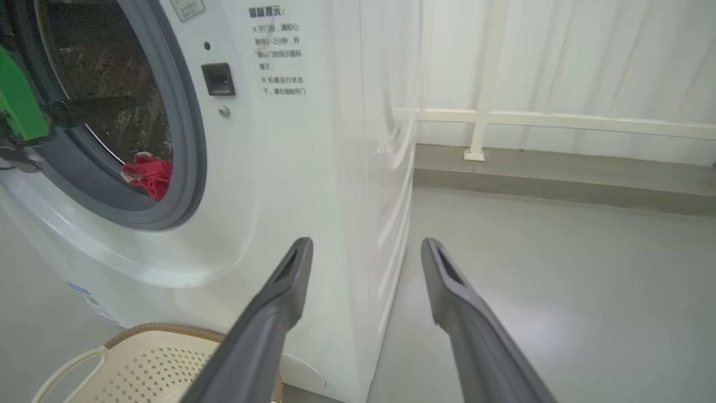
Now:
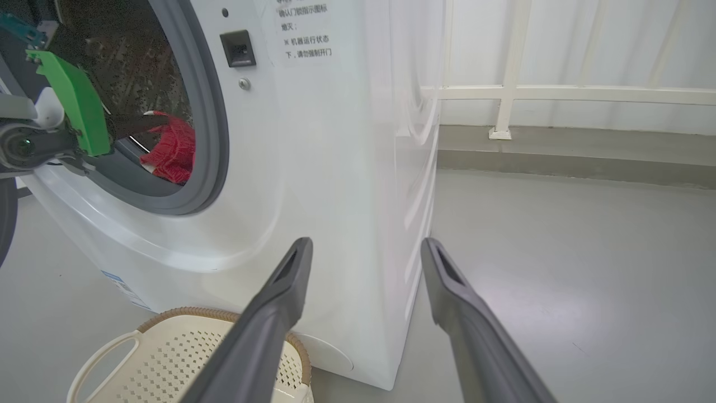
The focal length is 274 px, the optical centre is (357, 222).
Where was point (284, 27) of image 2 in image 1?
[262, 66]
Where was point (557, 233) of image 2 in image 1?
[525, 251]
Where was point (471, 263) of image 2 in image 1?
hidden
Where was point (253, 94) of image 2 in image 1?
[232, 120]
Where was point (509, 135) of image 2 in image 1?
[482, 157]
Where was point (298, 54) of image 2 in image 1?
[275, 91]
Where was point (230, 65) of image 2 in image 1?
[210, 93]
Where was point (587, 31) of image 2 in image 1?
[553, 63]
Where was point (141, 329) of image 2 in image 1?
[108, 345]
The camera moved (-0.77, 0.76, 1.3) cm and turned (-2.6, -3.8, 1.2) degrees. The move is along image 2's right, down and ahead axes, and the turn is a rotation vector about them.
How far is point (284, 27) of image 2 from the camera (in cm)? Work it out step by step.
In image 1: (262, 66)
Lens distortion: small
Corrected for the turn = (262, 66) rotated by (2.6, 3.8, -1.2) degrees = (276, 55)
Shift in y = 55 - 27 = 28 px
Pixels from centre = 55 - 222 = -167 px
Depth = (focal length * move down - pixels from centre * move ahead) / shift = (274 * 0.76 - (-167) * 1.3) / 28 = (208.24 - (-217.1)) / 28 = 425.34 / 28 = 15.2 cm
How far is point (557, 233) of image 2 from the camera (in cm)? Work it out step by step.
In image 1: (525, 251)
Lens distortion: small
Corrected for the turn = (525, 251) rotated by (2.6, 3.8, -1.2) degrees = (551, 236)
Shift in x = 551 - 557 = -6 px, too small to triangulate
Estimated depth ≈ 66.7 cm
